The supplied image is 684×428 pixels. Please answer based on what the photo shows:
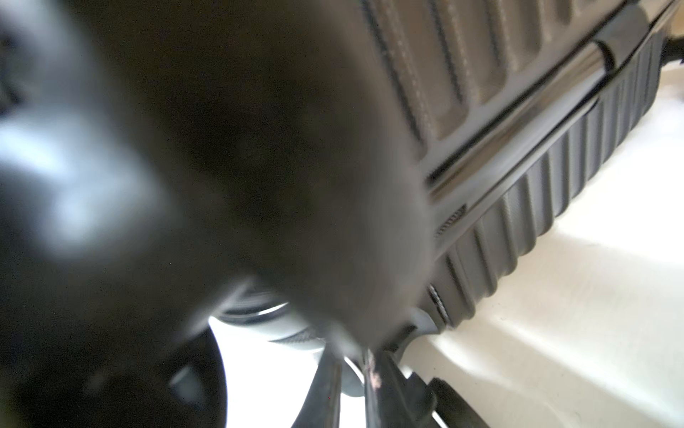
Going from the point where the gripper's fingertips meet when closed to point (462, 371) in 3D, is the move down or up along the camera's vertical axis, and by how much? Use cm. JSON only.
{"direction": "down", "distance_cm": 4.3}

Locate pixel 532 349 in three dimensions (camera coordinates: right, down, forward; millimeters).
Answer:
(111, 76, 141)

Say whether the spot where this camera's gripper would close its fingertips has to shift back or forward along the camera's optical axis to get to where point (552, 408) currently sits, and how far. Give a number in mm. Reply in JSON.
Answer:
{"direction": "forward", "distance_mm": 26}

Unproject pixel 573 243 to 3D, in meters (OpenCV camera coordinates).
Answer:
(0.158, 0.021, 0.165)

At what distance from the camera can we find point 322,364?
0.240 feet

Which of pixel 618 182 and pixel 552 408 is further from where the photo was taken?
pixel 618 182

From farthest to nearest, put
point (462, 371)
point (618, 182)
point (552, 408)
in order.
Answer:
point (618, 182) → point (462, 371) → point (552, 408)

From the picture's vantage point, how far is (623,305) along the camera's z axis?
13.3cm

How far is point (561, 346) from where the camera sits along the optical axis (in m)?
0.135

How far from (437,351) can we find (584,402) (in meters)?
0.072

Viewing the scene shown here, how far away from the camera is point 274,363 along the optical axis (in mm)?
222

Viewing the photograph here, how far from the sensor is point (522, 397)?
0.425 ft

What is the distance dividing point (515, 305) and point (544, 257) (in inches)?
1.56

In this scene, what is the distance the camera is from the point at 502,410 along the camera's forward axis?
13.0cm

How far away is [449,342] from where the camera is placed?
0.542 feet

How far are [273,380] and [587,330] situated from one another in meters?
0.227

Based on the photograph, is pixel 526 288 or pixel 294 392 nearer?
pixel 294 392

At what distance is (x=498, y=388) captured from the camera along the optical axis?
0.137 metres

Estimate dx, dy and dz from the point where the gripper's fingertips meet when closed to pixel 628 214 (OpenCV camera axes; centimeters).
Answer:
(18.8, -4.9, 6.3)

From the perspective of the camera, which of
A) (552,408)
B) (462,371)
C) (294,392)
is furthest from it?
(462,371)

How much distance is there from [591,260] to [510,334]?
0.069m

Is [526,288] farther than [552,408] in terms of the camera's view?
Yes

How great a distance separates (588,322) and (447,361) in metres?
0.081

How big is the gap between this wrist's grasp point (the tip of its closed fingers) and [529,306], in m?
0.135

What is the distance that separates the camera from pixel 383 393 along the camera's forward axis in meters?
0.067

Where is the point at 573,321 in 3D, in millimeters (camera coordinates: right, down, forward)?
(134, 60, 140)

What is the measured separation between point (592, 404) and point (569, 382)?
10mm
